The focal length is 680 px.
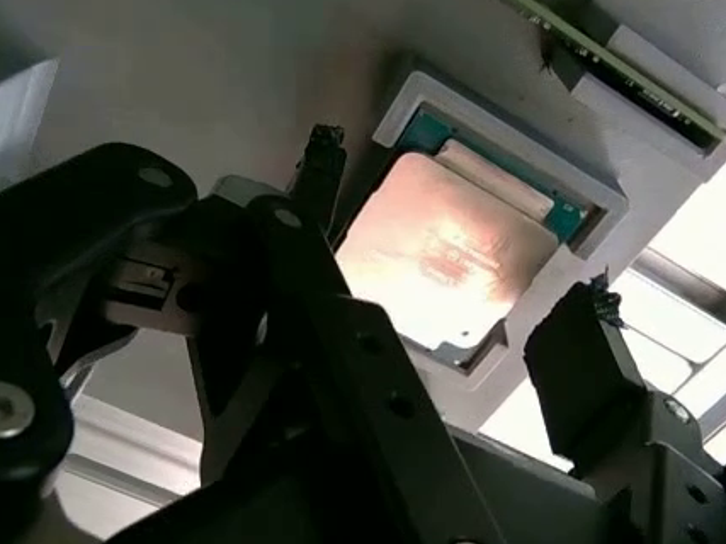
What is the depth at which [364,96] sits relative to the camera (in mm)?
152

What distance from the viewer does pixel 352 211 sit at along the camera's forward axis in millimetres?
157

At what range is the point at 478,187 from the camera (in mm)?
145

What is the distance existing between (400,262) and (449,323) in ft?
0.070

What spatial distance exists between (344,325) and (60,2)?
4.19 inches

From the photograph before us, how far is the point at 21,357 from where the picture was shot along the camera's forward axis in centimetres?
6.9

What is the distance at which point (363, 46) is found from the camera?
0.146 m

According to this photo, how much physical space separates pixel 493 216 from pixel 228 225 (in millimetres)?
64

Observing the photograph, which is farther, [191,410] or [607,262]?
[191,410]

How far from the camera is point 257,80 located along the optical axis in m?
0.152

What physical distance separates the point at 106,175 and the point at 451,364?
0.103 m

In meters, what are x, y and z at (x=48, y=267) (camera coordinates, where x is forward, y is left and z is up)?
(0.081, 0.037, 0.000)

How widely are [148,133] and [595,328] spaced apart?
10.9 centimetres

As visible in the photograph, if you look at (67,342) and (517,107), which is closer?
(67,342)

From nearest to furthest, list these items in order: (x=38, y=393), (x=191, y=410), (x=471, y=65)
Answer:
(x=38, y=393) → (x=471, y=65) → (x=191, y=410)

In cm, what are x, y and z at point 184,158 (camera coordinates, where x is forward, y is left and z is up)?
(16.3, 4.2, 2.7)

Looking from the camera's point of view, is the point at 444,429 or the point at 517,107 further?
the point at 517,107

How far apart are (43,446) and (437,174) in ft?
0.329

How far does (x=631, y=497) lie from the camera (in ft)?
0.293

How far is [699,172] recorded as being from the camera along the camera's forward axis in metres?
0.131

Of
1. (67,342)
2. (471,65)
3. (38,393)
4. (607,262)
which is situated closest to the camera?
(38,393)

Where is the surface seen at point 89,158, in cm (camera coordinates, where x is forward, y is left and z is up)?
(10.2, 4.0, 1.7)

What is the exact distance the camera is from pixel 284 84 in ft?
0.498
